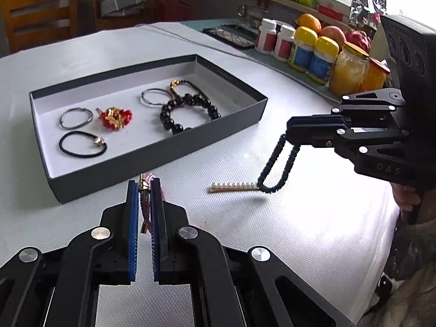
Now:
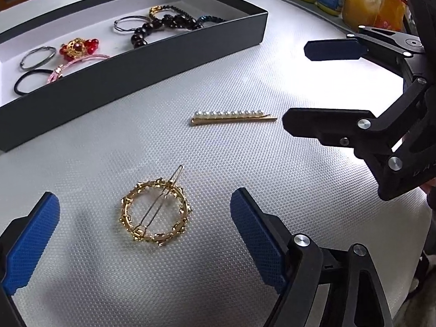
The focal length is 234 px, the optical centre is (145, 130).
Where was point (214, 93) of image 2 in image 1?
[225, 168]
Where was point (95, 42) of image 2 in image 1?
[128, 113]
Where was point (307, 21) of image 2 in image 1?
[297, 95]
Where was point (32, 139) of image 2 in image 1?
[85, 196]
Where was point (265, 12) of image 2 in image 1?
[266, 98]
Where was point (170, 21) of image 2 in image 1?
[189, 99]
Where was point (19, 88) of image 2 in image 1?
[64, 147]
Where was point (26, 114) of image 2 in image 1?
[88, 178]
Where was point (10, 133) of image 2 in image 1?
[71, 191]
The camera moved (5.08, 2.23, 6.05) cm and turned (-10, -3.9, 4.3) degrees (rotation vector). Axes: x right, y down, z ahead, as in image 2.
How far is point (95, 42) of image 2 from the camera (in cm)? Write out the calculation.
Match in image 1: (128, 113)
Lens distortion: too large to triangulate
Depth by eye ≈ 24.3 cm
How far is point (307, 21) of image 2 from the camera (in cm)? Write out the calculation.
Match in image 1: (297, 95)
Lens distortion: too large to triangulate
Depth by eye ≈ 29.2 cm
